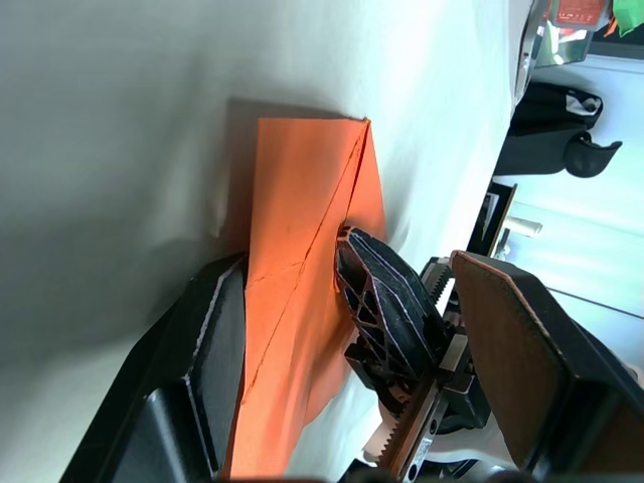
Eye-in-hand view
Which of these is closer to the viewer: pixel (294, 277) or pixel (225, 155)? pixel (225, 155)
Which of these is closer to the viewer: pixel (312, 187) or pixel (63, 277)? pixel (63, 277)
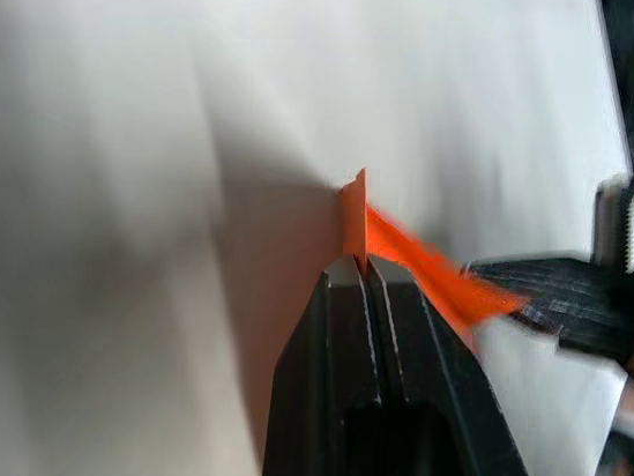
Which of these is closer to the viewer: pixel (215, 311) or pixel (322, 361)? pixel (322, 361)
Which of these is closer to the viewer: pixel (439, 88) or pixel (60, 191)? pixel (60, 191)
